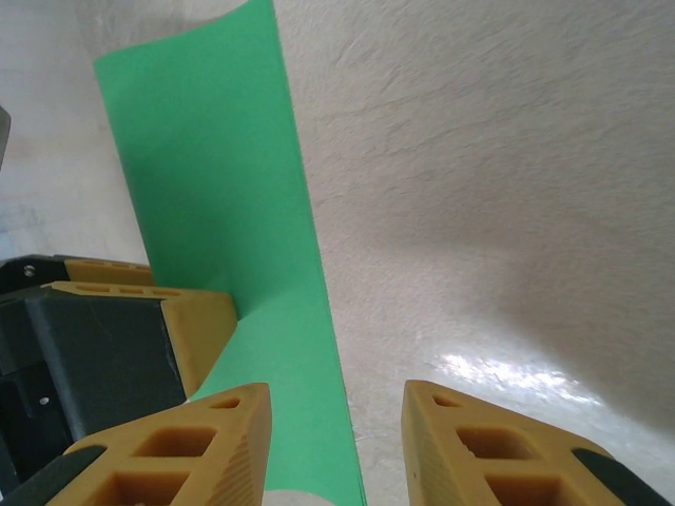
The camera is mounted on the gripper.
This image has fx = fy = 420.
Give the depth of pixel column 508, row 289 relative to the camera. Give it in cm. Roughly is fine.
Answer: That's 10 cm.
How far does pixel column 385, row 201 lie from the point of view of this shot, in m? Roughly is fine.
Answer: I'd say 0.12 m.
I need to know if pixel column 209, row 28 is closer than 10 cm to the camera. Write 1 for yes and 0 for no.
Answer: 0
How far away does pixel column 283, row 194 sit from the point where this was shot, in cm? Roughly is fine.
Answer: Roughly 14 cm from the viewpoint.
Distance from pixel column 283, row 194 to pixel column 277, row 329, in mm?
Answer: It's about 56 mm.
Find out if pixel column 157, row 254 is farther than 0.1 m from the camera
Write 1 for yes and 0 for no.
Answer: 1
